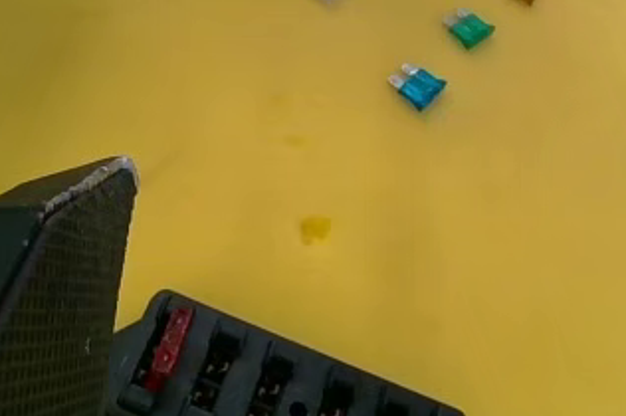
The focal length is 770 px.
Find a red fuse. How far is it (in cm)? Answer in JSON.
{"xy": [179, 321], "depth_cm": 19.0}
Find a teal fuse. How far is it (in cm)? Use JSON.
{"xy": [417, 84], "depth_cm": 30.2}
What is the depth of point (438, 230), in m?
0.26
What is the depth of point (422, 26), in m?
0.33
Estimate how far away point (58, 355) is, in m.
0.07
